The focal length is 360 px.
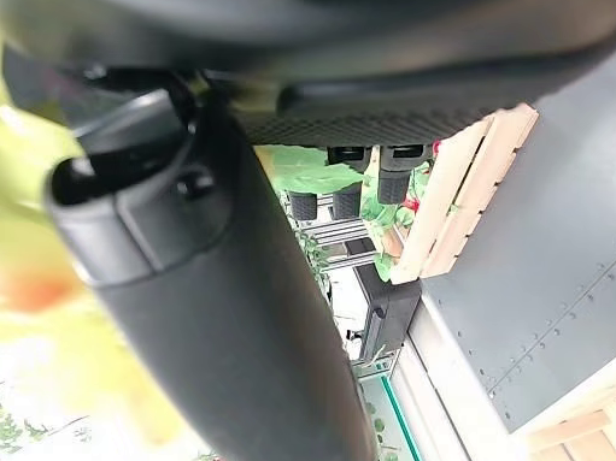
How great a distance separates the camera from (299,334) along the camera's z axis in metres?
0.064

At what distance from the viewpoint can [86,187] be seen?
0.166ft

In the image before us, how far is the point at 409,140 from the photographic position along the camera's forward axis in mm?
87

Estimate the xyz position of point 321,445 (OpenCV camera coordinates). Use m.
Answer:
(0.003, 0.043, 0.069)

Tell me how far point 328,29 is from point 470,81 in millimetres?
22

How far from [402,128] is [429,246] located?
64.9cm

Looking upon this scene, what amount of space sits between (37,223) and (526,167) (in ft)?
2.022

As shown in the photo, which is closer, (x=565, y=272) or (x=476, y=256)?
(x=565, y=272)

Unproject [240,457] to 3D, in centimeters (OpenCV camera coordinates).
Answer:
(-1.3, 4.3, 6.5)

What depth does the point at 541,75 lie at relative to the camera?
5.2 centimetres

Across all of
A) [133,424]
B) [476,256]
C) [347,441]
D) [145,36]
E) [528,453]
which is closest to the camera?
[145,36]

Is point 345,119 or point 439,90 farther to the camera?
point 345,119

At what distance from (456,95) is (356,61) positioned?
0.056 ft

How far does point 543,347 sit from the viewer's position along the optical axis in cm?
57.3

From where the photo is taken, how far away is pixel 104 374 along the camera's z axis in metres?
0.106

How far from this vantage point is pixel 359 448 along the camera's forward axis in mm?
78

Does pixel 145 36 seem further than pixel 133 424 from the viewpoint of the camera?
No

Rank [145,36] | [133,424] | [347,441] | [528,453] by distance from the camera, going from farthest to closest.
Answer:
[528,453], [133,424], [347,441], [145,36]

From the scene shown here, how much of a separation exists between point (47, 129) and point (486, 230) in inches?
27.05

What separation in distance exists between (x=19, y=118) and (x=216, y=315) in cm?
8.0

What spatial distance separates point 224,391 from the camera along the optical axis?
0.191 feet

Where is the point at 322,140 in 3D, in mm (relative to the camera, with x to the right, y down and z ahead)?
(3, -22, 89)

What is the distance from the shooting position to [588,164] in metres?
0.462
